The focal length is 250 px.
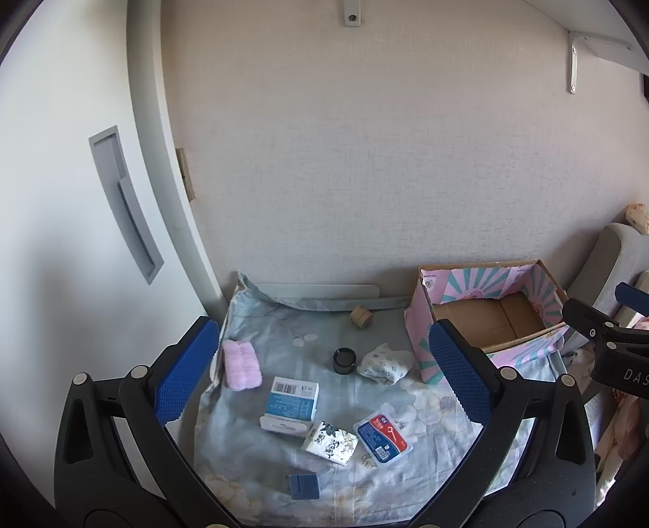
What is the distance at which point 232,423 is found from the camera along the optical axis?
0.929ft

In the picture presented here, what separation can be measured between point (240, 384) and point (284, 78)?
40.9 cm

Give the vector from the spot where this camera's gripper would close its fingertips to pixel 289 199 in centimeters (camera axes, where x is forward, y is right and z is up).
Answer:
(19.8, -4.6, 11.9)

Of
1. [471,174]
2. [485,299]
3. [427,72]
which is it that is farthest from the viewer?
[485,299]

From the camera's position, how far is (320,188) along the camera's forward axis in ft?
1.08

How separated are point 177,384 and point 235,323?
347mm

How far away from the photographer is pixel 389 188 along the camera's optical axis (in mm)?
341

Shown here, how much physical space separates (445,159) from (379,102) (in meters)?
0.12

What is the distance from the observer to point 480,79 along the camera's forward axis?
0.22 metres

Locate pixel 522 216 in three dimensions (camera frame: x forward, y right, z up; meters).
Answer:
(0.360, 0.378, 0.086)

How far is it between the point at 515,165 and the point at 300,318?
46.2 cm

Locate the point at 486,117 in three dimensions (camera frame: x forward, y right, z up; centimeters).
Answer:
(25.8, 23.4, 20.7)

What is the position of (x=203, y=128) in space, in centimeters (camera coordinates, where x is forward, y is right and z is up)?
(25.3, -15.1, 16.6)

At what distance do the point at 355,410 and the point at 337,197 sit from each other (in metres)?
0.30

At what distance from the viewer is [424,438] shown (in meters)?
0.26

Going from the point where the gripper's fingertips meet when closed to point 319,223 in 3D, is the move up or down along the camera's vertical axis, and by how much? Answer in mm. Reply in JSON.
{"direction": "up", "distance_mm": 90}

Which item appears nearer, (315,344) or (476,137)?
(476,137)

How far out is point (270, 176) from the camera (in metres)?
0.30

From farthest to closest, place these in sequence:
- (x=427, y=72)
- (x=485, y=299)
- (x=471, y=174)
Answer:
(x=485, y=299) → (x=471, y=174) → (x=427, y=72)

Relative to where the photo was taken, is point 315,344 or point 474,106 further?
point 315,344

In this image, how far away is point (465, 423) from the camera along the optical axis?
0.876 ft

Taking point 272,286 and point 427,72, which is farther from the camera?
point 272,286

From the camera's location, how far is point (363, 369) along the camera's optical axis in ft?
1.15

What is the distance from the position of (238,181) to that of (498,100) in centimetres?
39.1

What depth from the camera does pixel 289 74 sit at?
0.740ft

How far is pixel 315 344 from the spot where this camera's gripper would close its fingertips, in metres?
0.28

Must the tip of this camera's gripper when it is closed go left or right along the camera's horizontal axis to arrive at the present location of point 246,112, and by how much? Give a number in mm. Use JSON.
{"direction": "left", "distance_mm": 92}
